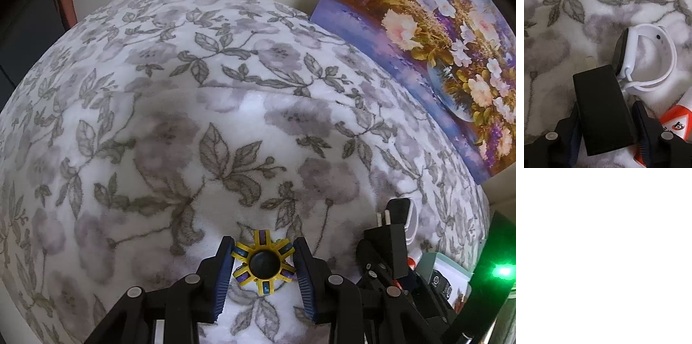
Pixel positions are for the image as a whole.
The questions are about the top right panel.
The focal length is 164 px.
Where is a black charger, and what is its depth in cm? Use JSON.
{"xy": [602, 112], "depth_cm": 8.7}
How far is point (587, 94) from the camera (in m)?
0.093
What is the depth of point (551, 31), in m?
0.154
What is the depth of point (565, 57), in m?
0.144
